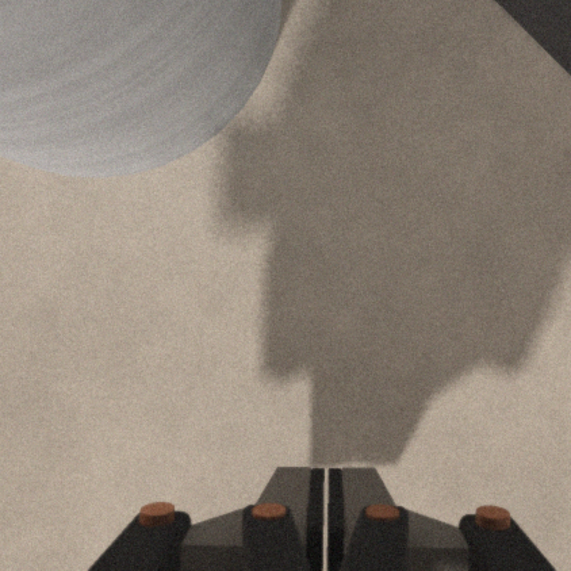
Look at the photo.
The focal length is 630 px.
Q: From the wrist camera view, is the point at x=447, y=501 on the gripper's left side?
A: nope
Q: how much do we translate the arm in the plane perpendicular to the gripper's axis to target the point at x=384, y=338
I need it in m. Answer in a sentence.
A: You point straight at the point at x=384, y=338 after moving 0.012 m to the right and 0.031 m up.
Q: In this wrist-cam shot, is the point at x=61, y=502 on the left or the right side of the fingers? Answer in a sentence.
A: To bring the tool in line with the point at x=61, y=502, nudge it left.
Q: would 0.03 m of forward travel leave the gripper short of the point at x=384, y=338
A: nope
